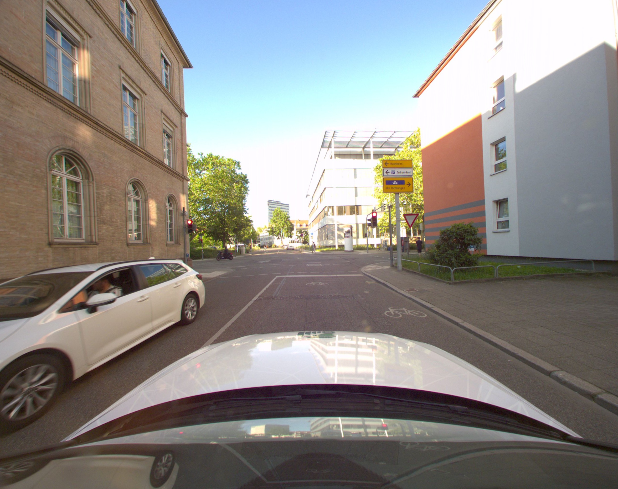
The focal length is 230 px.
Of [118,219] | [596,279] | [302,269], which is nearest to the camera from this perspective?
[596,279]

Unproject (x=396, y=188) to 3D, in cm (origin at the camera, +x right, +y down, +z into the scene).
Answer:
(399, -260, 1114)

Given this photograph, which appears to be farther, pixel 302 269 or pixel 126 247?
pixel 302 269

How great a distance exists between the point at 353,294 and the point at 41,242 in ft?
28.3

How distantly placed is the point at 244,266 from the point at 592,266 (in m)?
18.0

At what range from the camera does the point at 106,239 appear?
27.4 ft

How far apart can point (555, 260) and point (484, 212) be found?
12.3ft

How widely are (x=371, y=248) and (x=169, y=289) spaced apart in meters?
38.9

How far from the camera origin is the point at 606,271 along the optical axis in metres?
7.42

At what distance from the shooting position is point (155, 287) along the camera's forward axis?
4027 mm

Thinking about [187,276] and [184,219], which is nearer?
[187,276]

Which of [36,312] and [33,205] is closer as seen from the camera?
[36,312]

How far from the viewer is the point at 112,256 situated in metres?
8.56

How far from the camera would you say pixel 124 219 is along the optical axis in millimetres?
9255

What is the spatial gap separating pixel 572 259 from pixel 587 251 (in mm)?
722

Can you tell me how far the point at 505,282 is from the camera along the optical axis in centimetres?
728

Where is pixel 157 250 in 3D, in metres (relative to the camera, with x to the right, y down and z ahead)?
(-7.78, 0.35, 11.56)

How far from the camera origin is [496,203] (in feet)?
37.3

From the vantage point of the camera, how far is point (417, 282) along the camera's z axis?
832cm

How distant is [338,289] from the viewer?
25.9ft

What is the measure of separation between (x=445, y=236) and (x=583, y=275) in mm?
4086

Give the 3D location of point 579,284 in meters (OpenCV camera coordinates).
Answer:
(7.21, 1.11, 6.28)

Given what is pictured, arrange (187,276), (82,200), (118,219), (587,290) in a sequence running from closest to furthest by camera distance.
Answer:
(187,276) < (587,290) < (82,200) < (118,219)
